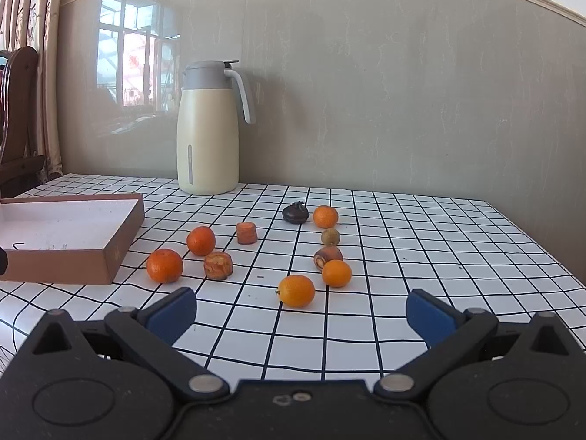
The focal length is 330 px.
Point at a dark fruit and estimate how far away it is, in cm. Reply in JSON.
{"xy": [294, 214], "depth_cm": 53.0}
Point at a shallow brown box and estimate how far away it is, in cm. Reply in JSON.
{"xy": [62, 240], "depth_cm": 41.1}
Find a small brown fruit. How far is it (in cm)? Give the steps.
Position in the image: (328, 253)
Opposite edges: (314, 262), (339, 250)
Size in the image = √((339 - 314)² + (262 - 250)²) = 28 px
Physical size ≈ 3.4 cm
Depth = focal length · physical size / size in the image = 330 · 3.4 / 28 = 40.1 cm
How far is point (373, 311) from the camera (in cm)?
32.1
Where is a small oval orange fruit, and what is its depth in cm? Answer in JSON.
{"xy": [164, 263], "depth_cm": 33.7}
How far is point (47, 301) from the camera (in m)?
0.28
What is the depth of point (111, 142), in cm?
78.5
